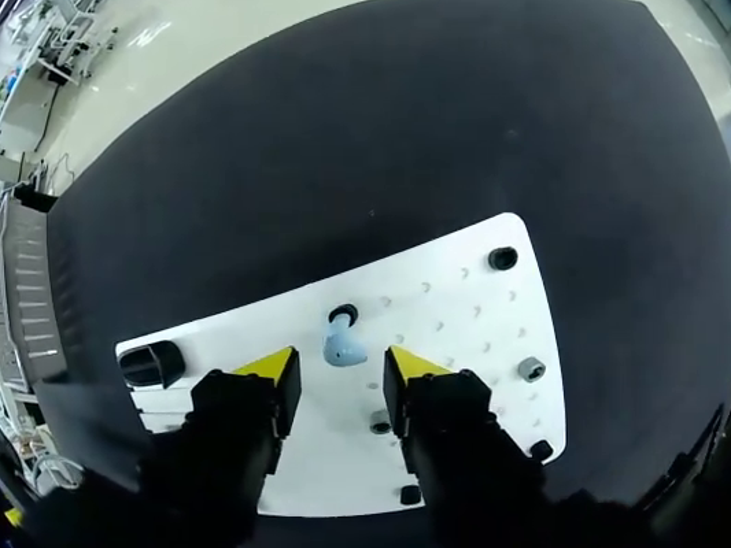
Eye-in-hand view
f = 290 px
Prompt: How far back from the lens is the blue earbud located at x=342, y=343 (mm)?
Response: 112 mm

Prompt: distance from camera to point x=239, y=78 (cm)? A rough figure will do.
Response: 16 cm

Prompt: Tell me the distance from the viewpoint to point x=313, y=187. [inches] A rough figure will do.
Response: 6 in

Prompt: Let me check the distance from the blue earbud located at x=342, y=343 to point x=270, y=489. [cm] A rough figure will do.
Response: 14 cm

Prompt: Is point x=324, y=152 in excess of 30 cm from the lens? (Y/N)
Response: N

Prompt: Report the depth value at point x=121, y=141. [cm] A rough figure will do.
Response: 18 cm

